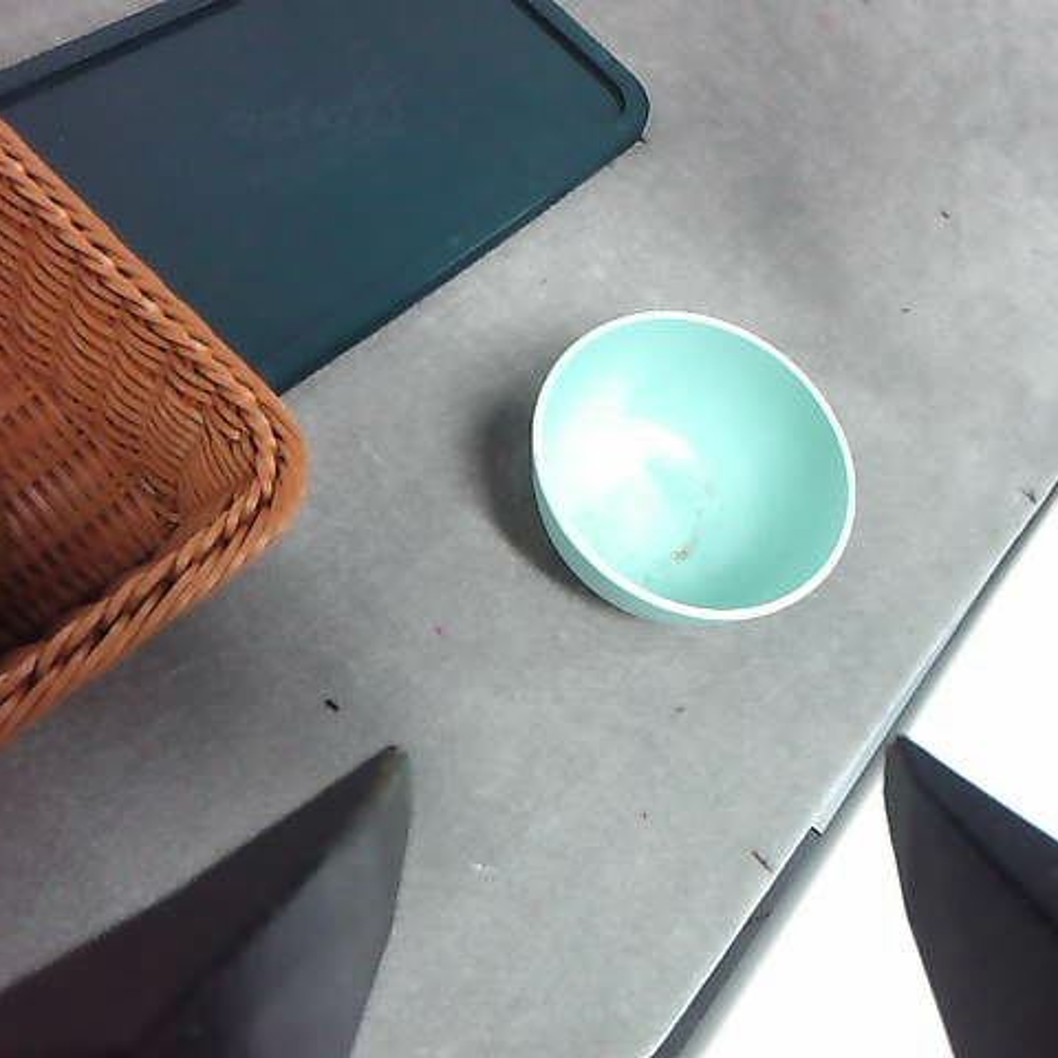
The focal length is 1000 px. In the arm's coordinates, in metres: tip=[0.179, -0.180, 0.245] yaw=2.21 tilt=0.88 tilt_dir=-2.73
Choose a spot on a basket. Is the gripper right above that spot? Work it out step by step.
Basket: pixel (87, 439)
Going straight down, the gripper lands at: (474, 951)
Gap right in the image ≈ -0.140 m
Gap up in the image ≈ 0.153 m
Image right, in the arm's axes = (cos(yaw), sin(yaw)) = (cos(2.21), sin(2.21)) = (-0.597, 0.803)
Image up, in the arm's axes = (-sin(yaw), cos(yaw)) = (-0.803, -0.597)
Move = gap right · image right + gap up · image up = -0.140 · (-0.597, 0.803) + 0.153 · (-0.803, -0.597) = (-0.039, -0.204) m
Target = tip + move = (0.179, -0.180) + (-0.039, -0.204) = (0.140, -0.384) m
Distance to move = √((-0.039)² + (-0.204)²) = 0.208 m
Lined up (within 0.02 m)? 0.208 ≥ 0.02, so no
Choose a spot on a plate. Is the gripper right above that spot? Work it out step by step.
Plate: pixel (303, 179)
Going straight down, the gripper lands at: (474, 951)
Gap right in the image ≈ -0.092 m
Gap up in the image ≈ 0.284 m
Image right, in the arm's axes = (cos(yaw), sin(yaw)) = (cos(2.21), sin(2.21)) = (-0.597, 0.803)
Image up, in the arm's axes = (-sin(yaw), cos(yaw)) = (-0.803, -0.597)
Move = gap right · image right + gap up · image up = -0.092 · (-0.597, 0.803) + 0.284 · (-0.803, -0.597) = (-0.173, -0.243) m
Target = tip + move = (0.179, -0.180) + (-0.173, -0.243) = (0.006, -0.423) m
Distance to move = √((-0.173)² + (-0.243)²) = 0.298 m
Lined up (within 0.02 m)? 0.298 ≥ 0.02, so no
